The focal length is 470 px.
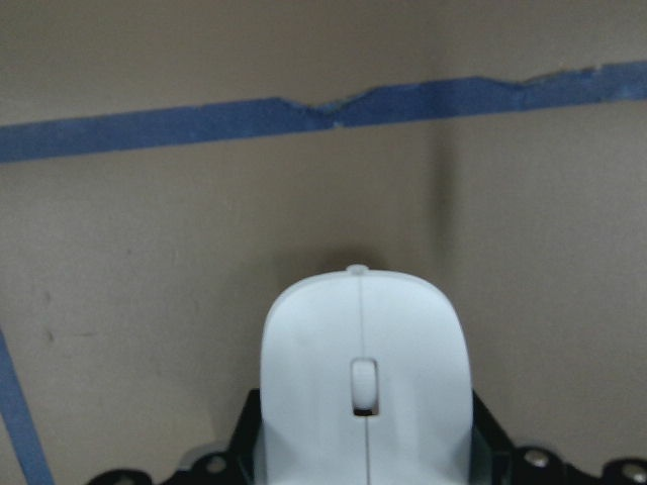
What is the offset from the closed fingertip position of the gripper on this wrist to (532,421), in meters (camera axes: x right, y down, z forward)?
(0.059, 0.004, 0.001)

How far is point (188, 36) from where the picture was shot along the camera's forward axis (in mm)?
123

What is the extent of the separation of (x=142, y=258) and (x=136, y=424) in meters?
0.06

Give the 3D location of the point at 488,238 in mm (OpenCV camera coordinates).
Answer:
(49, -1, 140)

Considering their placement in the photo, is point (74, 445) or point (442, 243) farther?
point (74, 445)

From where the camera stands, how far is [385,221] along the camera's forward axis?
0.14m

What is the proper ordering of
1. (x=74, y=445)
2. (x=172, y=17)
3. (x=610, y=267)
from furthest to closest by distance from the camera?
(x=74, y=445) → (x=610, y=267) → (x=172, y=17)

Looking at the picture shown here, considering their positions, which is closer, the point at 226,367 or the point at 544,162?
the point at 544,162

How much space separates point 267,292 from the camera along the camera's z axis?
14.6 cm

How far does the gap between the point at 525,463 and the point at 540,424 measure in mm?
63

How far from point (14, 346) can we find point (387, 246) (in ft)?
0.41

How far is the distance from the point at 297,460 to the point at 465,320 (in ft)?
0.22

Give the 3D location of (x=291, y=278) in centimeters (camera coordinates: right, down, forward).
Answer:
(-1.0, 1.1, 14.4)

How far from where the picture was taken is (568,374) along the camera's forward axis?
155mm

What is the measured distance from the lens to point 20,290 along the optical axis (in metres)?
0.15

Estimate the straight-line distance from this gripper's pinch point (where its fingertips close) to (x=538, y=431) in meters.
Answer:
0.06

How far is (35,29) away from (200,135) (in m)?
0.05

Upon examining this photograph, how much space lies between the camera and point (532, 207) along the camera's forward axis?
13.8 cm

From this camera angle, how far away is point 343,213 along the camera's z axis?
138 mm

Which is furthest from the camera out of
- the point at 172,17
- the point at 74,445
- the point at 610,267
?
the point at 74,445

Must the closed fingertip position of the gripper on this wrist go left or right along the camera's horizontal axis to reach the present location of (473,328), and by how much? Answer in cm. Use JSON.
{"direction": "right", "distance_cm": 3.5}

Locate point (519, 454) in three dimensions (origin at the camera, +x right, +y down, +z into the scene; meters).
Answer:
(0.045, 0.050, 0.110)

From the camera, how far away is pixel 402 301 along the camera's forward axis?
4.86 inches

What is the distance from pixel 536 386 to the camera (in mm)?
156

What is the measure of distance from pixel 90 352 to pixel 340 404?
8.5 centimetres

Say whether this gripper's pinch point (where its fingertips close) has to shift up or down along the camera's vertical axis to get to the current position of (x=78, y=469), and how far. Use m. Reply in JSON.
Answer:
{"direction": "down", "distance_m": 0.024}
